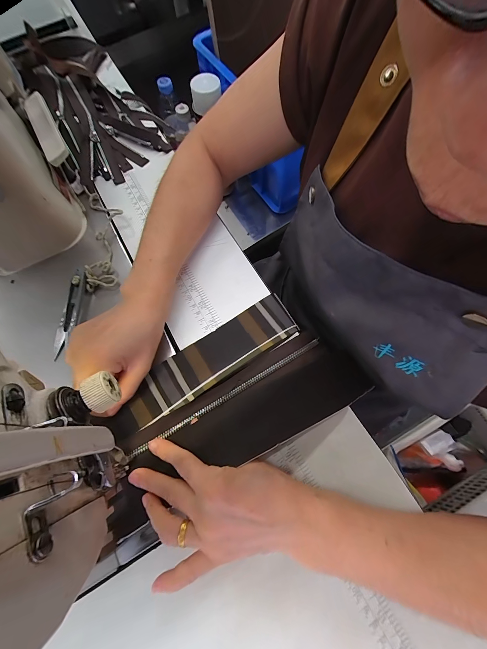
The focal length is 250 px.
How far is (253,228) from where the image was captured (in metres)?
0.613

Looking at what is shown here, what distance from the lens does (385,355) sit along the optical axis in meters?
0.215

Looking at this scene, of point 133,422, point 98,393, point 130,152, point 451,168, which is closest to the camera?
point 451,168

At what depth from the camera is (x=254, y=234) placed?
0.611 meters

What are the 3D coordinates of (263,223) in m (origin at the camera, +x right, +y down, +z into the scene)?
(0.049, -0.250, 0.623)

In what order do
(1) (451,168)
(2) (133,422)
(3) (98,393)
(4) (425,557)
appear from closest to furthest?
(1) (451,168) < (3) (98,393) < (4) (425,557) < (2) (133,422)

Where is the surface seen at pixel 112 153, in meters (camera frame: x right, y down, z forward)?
(-0.184, -0.240, 0.354)

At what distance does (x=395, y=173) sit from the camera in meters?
0.181

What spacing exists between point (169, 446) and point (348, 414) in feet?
0.553

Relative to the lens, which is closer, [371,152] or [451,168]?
[451,168]

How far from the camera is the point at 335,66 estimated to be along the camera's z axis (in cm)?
18.3

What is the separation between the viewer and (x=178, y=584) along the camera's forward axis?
0.178 m

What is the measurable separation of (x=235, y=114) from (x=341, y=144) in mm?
121

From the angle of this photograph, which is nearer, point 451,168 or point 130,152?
point 451,168

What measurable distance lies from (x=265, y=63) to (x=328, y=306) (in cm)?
23.1

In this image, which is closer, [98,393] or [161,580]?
[98,393]

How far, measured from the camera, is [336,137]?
0.689 feet

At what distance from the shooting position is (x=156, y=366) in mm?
261

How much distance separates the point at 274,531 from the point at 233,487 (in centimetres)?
4.3

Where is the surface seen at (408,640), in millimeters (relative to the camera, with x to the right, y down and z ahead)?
(124, 237, 189)

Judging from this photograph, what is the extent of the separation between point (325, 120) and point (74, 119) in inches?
13.63

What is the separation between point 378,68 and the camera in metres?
0.169

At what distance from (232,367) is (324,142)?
0.220 metres
